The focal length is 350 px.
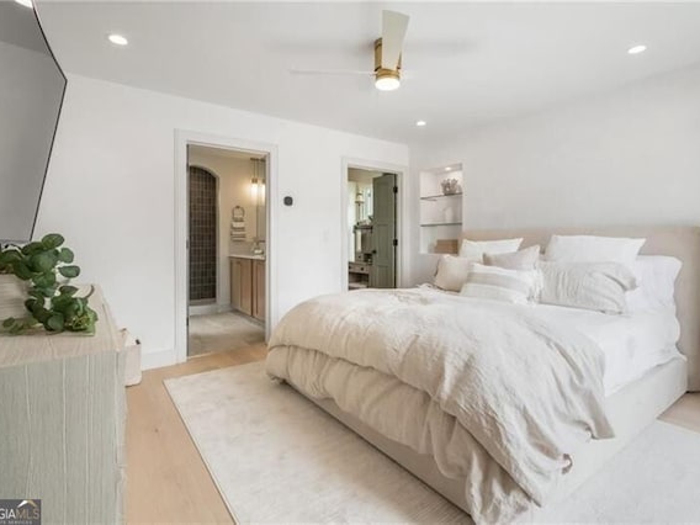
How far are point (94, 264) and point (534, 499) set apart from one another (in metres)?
3.40

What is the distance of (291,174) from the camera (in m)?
3.99

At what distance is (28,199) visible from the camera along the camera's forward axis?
1.37 meters

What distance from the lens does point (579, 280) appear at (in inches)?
95.7

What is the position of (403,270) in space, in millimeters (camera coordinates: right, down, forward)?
(779, 113, 5056)

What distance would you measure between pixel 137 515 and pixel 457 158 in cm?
434

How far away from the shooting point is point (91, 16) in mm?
2131

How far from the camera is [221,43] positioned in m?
2.40

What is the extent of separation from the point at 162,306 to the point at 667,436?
3835 millimetres

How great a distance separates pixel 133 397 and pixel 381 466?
6.35 ft

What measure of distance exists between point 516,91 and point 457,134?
1270mm

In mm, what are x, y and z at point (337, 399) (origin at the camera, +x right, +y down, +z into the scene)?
(-70, 771, 1979)

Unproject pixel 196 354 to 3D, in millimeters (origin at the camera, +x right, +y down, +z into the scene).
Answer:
(-1558, 934, 3624)

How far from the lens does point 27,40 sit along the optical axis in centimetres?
116

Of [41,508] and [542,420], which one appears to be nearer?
[41,508]

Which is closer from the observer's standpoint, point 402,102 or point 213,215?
point 402,102

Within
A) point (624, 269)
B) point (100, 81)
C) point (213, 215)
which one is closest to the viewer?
point (624, 269)

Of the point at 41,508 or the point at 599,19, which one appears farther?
the point at 599,19

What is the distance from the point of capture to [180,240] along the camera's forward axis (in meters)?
3.34

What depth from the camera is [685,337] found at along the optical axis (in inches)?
99.2

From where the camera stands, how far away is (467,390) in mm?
1322

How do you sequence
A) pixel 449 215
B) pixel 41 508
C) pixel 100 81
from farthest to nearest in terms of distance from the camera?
1. pixel 449 215
2. pixel 100 81
3. pixel 41 508

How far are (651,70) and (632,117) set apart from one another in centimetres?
35
